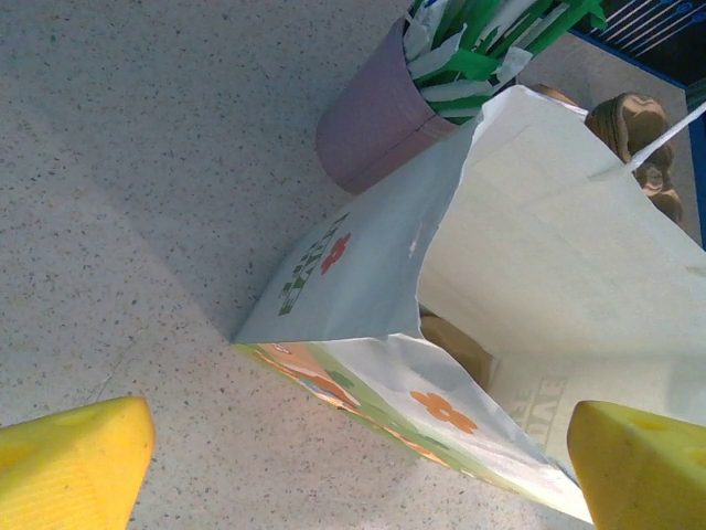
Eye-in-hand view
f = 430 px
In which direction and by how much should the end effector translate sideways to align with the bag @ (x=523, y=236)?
9.4 centimetres right
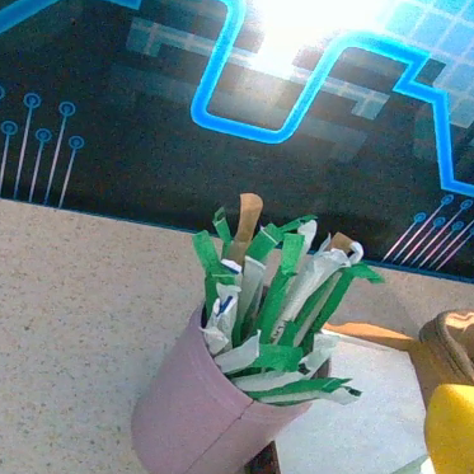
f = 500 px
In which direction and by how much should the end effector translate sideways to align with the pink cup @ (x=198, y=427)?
1.5 centimetres right
